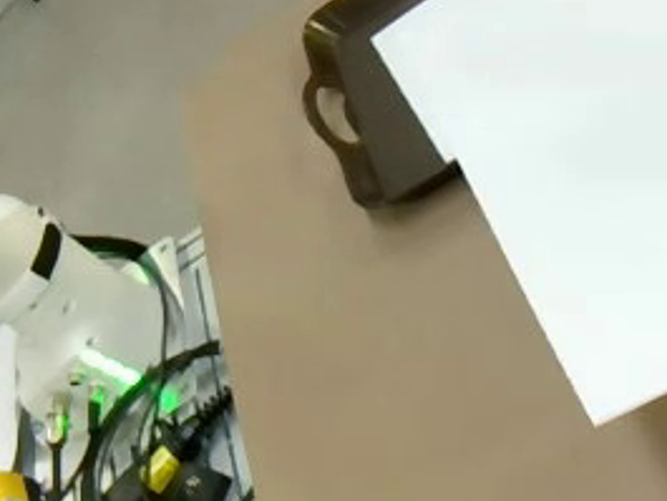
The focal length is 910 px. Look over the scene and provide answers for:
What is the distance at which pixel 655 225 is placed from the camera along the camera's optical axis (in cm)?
36.2

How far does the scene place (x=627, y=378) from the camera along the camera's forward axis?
13.12 inches

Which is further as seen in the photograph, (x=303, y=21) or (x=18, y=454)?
(x=18, y=454)

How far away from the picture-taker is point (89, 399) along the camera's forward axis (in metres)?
0.93

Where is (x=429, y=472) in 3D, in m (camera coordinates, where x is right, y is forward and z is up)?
(0.058, 0.551, -0.137)

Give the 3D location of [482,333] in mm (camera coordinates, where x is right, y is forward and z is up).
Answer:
(96, 586, -54)

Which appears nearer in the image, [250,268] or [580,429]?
[580,429]

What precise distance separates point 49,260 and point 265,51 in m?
0.30

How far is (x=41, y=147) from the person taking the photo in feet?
10.27

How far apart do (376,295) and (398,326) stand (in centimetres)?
3.7

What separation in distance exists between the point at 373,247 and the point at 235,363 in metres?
0.14

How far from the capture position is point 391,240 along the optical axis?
2.223 feet

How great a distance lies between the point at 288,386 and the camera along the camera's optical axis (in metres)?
0.66

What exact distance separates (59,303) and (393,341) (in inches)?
15.96

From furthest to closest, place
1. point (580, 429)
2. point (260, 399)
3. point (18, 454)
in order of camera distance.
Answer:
point (18, 454) → point (260, 399) → point (580, 429)

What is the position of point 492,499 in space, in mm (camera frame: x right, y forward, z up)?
(92, 517, -147)

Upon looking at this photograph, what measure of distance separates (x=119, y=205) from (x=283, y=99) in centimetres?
184.1

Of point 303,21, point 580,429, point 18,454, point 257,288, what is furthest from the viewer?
point 18,454

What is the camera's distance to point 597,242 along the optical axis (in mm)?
370

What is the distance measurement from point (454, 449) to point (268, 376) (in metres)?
0.18

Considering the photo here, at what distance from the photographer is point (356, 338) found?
25.39 inches

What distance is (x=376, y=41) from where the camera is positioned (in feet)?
2.68

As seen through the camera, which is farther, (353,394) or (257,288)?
(257,288)
